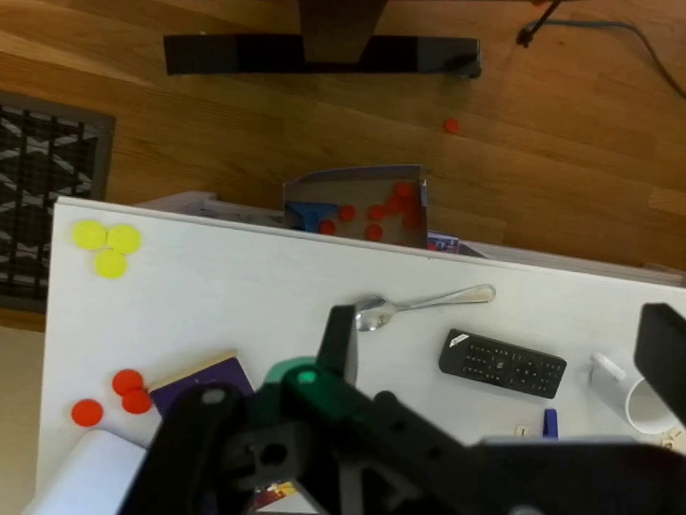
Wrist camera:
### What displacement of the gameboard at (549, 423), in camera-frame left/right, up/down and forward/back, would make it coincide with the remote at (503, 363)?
71 mm left; 90 mm up; 44 mm back

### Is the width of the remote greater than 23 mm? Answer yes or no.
yes

